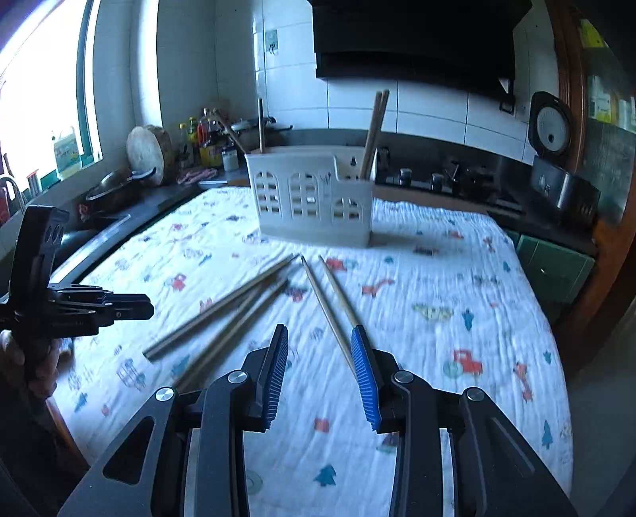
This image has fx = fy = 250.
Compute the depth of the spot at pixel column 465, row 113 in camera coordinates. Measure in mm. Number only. 779
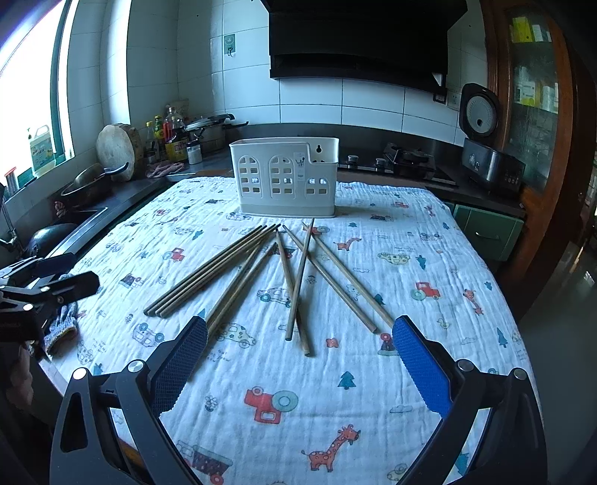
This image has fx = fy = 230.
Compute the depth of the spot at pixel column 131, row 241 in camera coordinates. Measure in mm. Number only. 381
